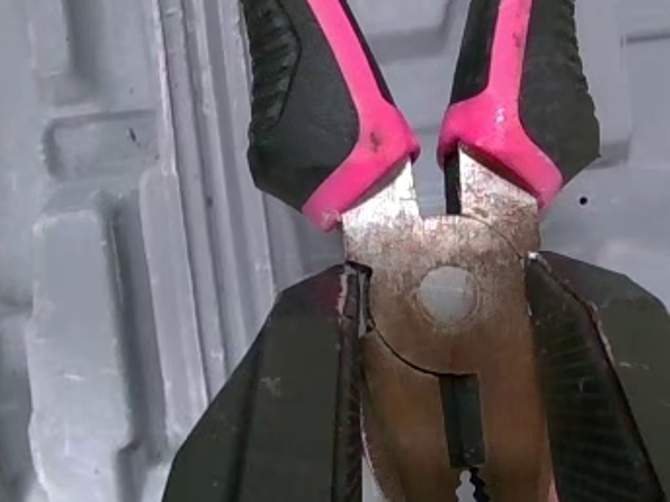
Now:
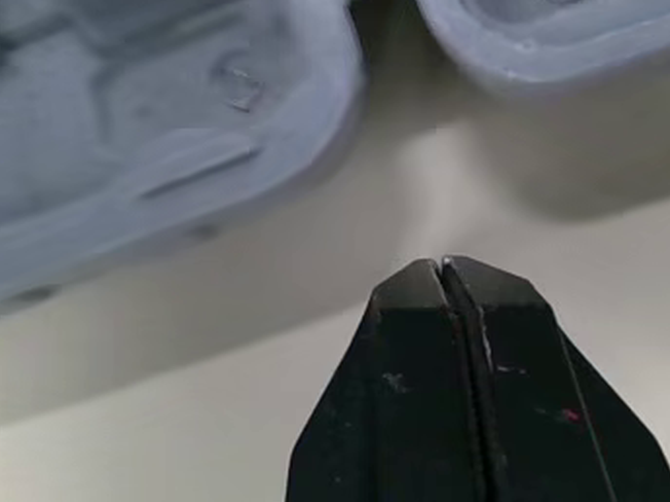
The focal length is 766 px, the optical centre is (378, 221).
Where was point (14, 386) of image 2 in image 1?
out of view
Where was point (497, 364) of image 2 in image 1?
on the gripper
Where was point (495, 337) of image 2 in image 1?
on the gripper
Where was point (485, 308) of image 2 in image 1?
on the gripper
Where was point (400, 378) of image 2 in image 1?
on the gripper
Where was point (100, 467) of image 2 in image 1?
out of view
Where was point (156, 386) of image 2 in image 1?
out of view
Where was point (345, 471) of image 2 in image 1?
on the gripper
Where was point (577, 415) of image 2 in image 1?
on the gripper
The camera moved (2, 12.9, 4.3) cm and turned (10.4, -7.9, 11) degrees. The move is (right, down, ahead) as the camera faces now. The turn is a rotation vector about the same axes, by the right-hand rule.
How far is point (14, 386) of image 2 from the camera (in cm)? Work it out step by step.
Match in image 1: out of view, so can't triangulate
Depth by eye ≈ 10.7 cm
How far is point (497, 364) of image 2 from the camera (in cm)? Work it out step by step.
Match in image 1: it moves with the camera, so can't triangulate
Depth by eye ≈ 6.9 cm
